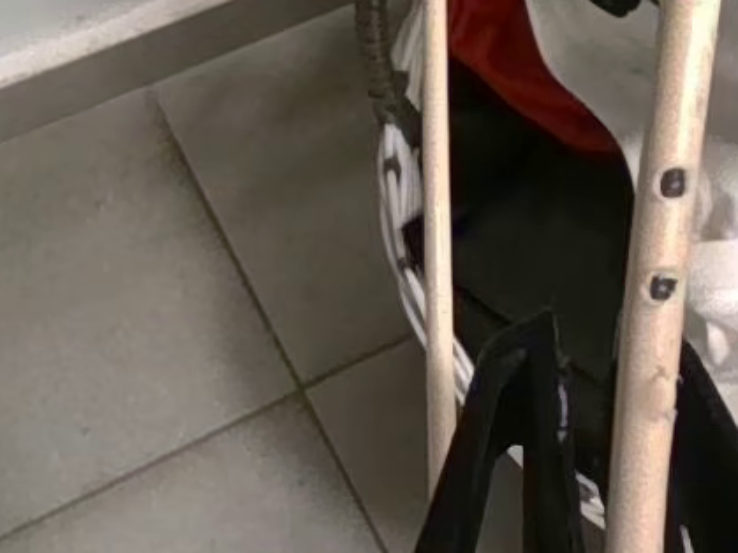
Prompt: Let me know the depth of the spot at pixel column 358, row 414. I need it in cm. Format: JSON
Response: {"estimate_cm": 82.5}

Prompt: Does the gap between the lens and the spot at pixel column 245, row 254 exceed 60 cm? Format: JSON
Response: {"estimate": true}

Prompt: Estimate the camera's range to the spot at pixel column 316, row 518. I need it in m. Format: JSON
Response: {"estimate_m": 0.804}

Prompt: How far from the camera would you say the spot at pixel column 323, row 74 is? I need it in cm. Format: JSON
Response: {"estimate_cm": 87.5}

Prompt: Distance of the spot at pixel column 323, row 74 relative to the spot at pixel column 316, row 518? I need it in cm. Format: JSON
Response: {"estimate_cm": 32.7}

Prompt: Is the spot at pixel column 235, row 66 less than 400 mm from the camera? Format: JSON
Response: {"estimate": false}

